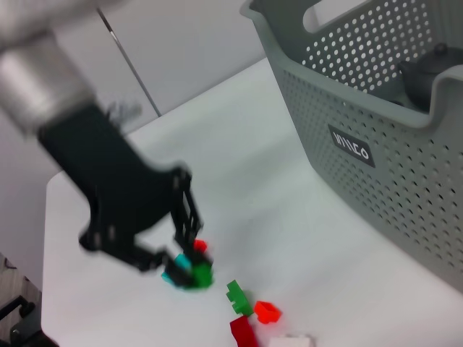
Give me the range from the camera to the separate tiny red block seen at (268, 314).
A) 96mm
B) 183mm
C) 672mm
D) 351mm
D) 351mm
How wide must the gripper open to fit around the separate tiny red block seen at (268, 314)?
21mm
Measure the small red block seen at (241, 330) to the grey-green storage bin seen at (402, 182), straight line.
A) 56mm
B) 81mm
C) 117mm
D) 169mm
D) 169mm
